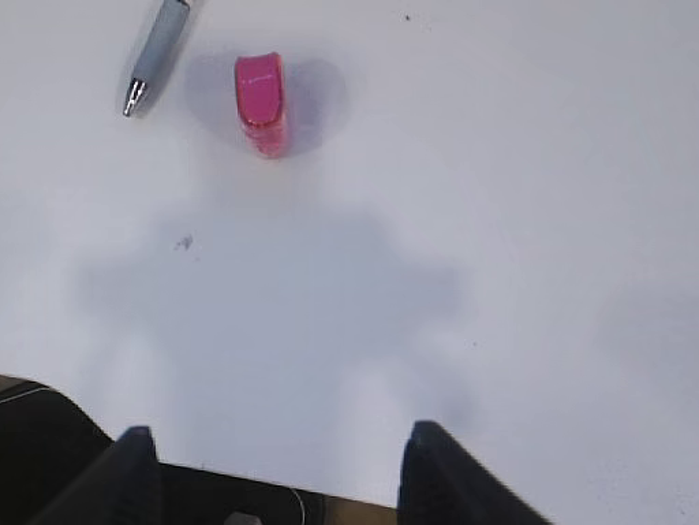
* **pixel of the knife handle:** Not visible.
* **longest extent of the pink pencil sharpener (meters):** 0.04
